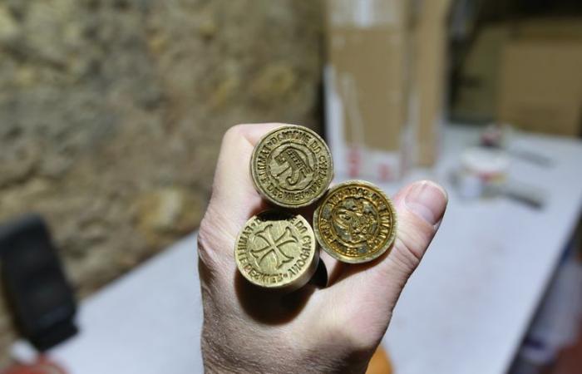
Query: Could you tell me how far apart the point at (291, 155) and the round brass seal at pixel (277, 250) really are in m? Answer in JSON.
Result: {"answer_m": 0.030}
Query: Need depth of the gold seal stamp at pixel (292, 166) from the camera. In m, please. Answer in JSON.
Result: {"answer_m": 0.214}
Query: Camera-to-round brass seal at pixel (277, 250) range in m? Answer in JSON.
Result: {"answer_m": 0.210}
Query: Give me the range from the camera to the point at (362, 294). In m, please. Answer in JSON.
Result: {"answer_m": 0.202}
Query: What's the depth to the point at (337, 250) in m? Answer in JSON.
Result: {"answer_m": 0.213}
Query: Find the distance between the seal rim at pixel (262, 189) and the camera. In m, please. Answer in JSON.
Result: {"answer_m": 0.214}
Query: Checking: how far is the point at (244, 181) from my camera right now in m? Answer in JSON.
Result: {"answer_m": 0.223}
